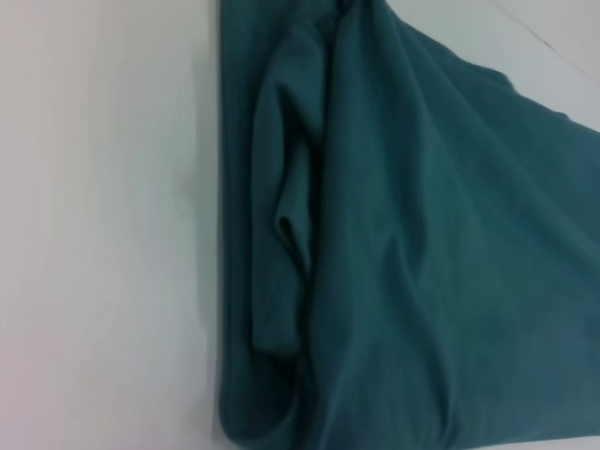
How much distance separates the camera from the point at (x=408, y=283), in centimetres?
23.9 cm
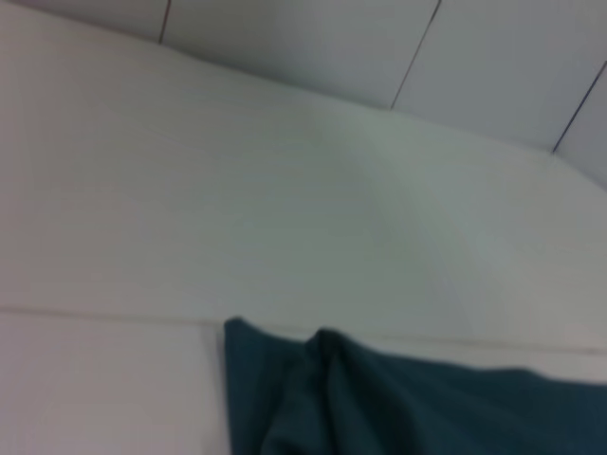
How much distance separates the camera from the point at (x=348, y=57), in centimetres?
93.6 cm
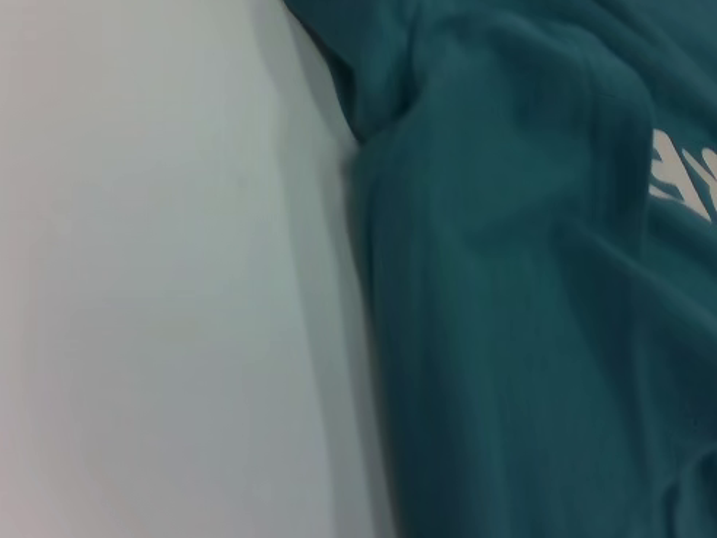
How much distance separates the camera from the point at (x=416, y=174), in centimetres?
26.1 cm
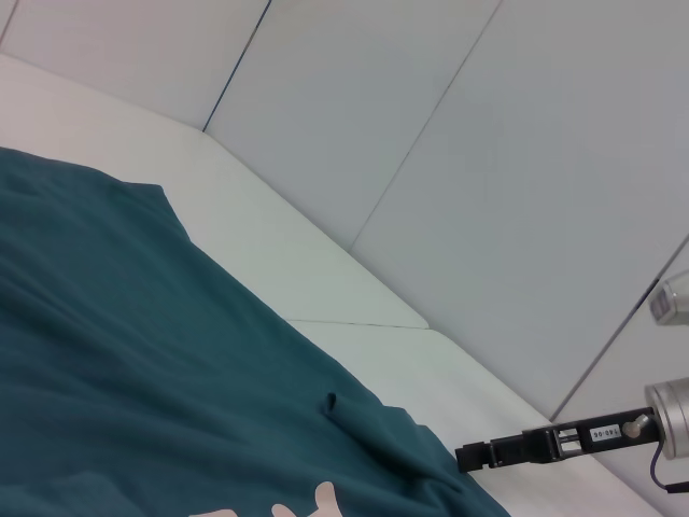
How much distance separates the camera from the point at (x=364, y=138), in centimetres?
103.0 cm
